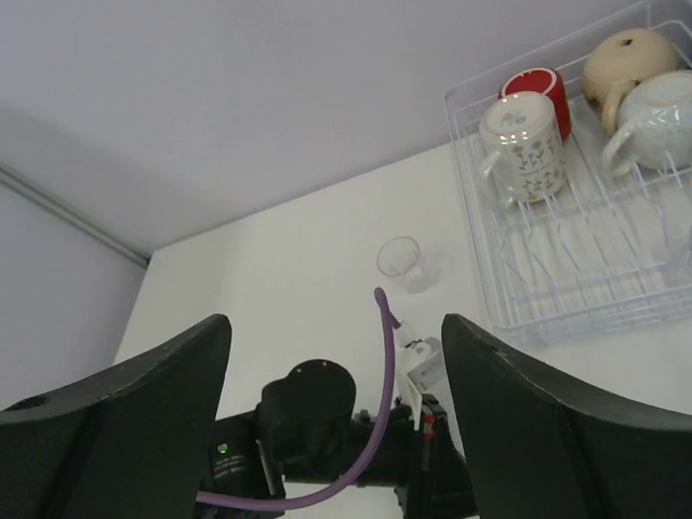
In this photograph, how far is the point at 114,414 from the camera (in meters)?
0.07

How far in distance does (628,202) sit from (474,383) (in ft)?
1.75

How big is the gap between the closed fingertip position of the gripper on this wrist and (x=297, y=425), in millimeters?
192

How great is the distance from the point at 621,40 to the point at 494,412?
60.7cm

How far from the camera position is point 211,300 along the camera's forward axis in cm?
85.7

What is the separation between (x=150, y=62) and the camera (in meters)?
0.65

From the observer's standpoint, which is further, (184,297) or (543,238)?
(184,297)

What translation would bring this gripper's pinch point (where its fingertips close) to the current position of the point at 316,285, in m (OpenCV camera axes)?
(-0.047, 0.019, 0.579)

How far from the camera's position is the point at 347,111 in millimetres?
710

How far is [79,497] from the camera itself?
0.07 metres

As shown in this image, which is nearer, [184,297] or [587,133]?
[587,133]

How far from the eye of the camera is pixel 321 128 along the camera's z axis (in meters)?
0.74

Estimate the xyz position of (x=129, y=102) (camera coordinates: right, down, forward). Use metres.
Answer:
(-0.370, -0.275, 0.716)

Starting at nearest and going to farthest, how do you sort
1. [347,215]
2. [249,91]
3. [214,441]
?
[214,441]
[249,91]
[347,215]

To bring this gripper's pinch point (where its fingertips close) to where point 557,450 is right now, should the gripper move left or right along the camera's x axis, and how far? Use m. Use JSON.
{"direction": "right", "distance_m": 0.039}

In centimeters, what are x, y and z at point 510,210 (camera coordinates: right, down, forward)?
(23.8, -7.6, 60.9)

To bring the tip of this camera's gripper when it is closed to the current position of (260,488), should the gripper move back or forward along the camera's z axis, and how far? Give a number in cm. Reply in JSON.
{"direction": "forward", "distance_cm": 18.4}

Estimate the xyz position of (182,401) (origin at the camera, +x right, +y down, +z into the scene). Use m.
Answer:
(-0.040, 0.034, 0.104)

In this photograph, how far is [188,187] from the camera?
0.89 meters

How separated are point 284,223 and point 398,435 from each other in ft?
1.89

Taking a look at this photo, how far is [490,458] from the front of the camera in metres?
0.10

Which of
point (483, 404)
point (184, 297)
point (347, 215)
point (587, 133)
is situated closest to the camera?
point (483, 404)

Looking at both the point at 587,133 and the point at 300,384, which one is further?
the point at 587,133

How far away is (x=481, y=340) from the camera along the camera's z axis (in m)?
0.11

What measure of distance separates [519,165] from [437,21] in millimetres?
240

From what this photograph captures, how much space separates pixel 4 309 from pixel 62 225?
0.735 ft

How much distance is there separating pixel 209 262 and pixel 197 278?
0.04 meters
